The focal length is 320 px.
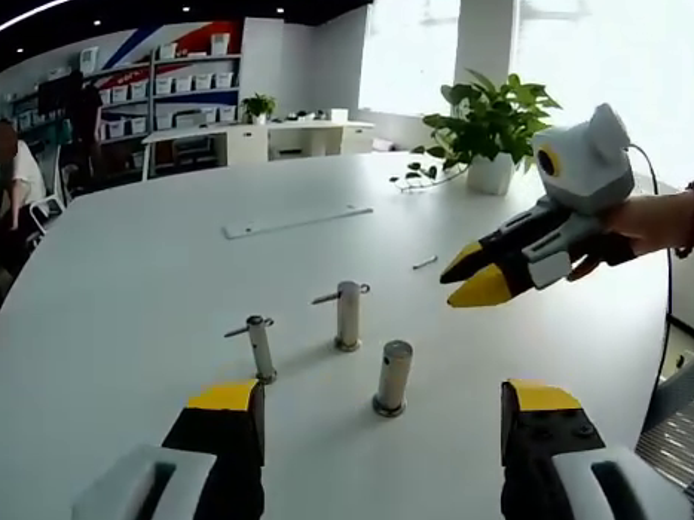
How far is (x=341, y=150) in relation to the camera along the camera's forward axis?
10.780ft

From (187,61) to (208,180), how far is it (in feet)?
15.88

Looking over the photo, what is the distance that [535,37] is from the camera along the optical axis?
1.78m

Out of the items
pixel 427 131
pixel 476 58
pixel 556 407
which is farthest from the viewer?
pixel 427 131

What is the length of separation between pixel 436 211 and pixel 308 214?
10.64 inches

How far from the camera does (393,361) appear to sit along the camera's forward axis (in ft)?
0.64

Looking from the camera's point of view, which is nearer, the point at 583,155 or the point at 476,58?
the point at 583,155

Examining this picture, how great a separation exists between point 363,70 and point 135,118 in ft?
11.98

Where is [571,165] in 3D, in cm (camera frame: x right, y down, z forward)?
(15.7, -6.6, 17.3)

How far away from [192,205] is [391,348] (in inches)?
23.52

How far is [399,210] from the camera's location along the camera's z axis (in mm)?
645

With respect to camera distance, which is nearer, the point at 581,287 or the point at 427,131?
the point at 581,287

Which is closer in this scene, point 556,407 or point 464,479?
point 556,407

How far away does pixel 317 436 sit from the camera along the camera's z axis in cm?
20.3

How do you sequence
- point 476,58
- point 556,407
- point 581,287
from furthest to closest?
point 476,58 → point 581,287 → point 556,407

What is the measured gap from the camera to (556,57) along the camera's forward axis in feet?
5.57

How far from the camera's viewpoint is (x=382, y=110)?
3779 mm

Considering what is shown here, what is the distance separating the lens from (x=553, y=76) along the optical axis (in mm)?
1792

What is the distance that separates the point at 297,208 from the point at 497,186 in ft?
1.84

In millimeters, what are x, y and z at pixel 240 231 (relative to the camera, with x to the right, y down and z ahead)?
(-184, -48, 517)

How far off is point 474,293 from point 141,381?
296 mm

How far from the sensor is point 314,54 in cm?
489.5

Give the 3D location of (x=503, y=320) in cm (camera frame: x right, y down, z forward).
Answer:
(17.6, 7.1, 32.3)
